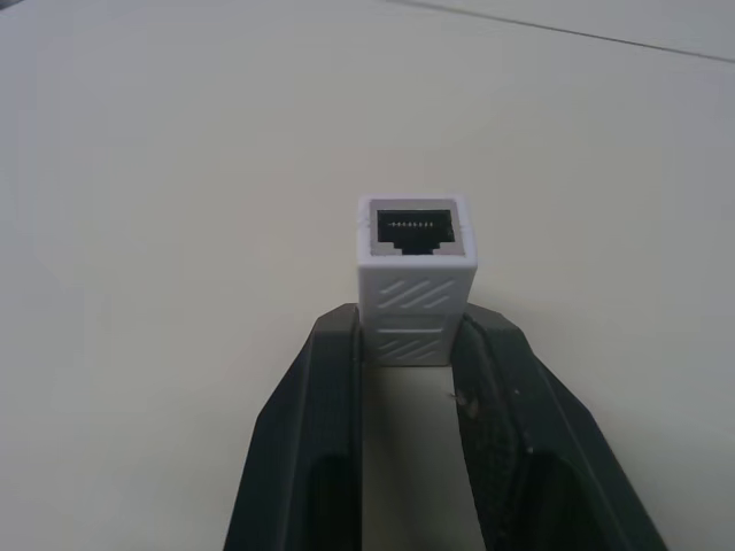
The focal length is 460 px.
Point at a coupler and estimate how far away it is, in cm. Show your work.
Pixel: (414, 277)
Endpoints: (358, 280), (472, 280)
Size in the image = 472 - 358 = 114 px
Real size ≈ 1.9 cm
Distance from the camera = focal length * real size / size in the image = 460 * 1.9 / 114 = 7.7 cm
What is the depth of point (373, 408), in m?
0.092
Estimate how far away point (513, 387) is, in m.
0.064
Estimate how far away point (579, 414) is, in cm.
6.2
